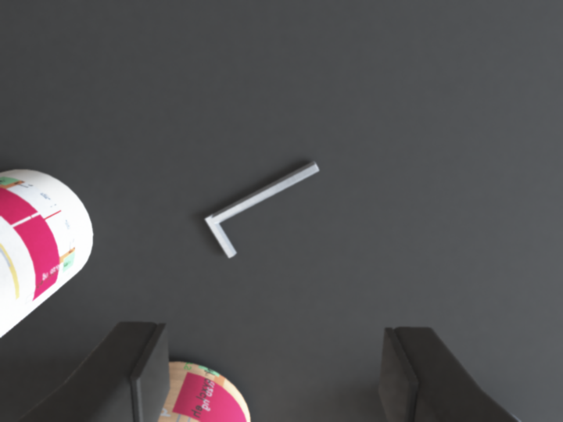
Looking through the wrist camera, do I go up or down to face the hex key head-on? up
Relative to where the hand is now, is the hex key left or right? left
how far forward along the gripper's axis is the hex key relative to the finger tips
I need it in centimeters. 8.6 cm
I want to point straight at the surface at (378,84). In my camera view, up or down? up
need to line the fingers up with the surface at (529,267), which way, left or right? right
How far must I push the gripper forward so the fingertips line up with the surface at (529,267), in centimeters? 8.6 cm
For this image, determine the depth of the surface at (378,84). I need it in centimeters. 16.3 cm
What distance along the pointing axis separates the jaws from the surface at (407,259), in centimeters? 8.8 cm
